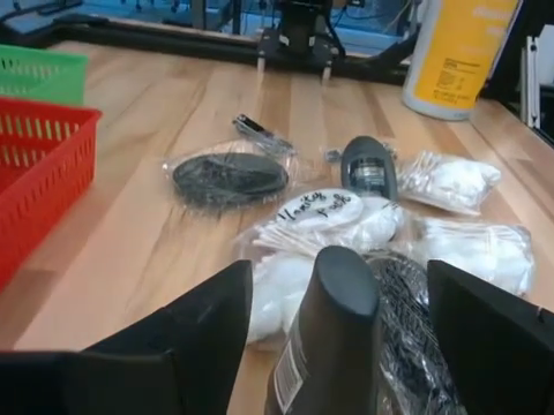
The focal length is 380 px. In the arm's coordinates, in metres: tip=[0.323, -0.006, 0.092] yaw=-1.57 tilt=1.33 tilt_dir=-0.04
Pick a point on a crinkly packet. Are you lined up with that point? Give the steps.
Crinkly packet: pixel (409, 323)
Going straight down, the gripper lands at: (346, 276)
Error right in the image ≈ 0.049 m
Error up in the image ≈ 0.044 m, ignoring height (the point only appears below the landing spot because of the viewpoint)
Image right, in the arm's axes = (cos(yaw), sin(yaw)) = (cos(-1.57), sin(-1.57)) = (0.001, -1.000)
Image up, in the arm's axes = (-sin(yaw), cos(yaw)) = (1.000, 0.001)
Move = error right * image right + error up * image up = 0.049 * (0.001, -1.000) + 0.044 * (1.000, 0.001) = (0.044, -0.049) m
New position = tip + move = (0.323, -0.006) + (0.044, -0.049) = (0.367, -0.055) m
Length of the move = sqrt(0.044^2 + (-0.049)^2) = 0.066 m
Lined up (within 0.02 m)? 0.066 >= 0.02, so no
